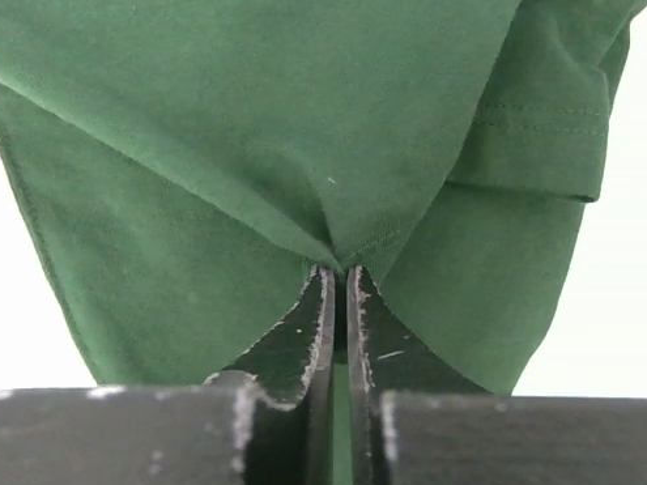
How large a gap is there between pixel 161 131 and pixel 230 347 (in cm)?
7.0

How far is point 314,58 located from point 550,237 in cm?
9.9

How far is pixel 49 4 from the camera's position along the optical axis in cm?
15.9

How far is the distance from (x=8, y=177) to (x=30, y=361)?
5.9cm

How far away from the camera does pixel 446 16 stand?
161mm

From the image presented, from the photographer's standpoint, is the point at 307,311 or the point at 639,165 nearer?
the point at 307,311

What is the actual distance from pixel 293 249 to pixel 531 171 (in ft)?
0.274

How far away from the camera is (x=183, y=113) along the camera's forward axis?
6.38 inches

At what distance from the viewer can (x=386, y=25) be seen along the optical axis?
16.3 centimetres

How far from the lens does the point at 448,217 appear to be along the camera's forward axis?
0.553ft

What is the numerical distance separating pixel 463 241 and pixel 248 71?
0.088 m

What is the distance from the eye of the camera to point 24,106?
0.540 ft

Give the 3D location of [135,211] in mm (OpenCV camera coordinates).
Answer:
(-59, -10, 164)

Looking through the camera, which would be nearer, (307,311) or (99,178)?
(307,311)

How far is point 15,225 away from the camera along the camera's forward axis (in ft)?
0.542

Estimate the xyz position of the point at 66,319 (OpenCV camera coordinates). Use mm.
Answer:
(-81, 24, 162)

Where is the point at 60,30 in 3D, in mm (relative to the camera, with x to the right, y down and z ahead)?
(-79, -64, 159)

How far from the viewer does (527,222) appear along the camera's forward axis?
0.171 meters

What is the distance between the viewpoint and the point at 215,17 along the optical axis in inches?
6.32

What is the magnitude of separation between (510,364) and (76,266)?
0.145m
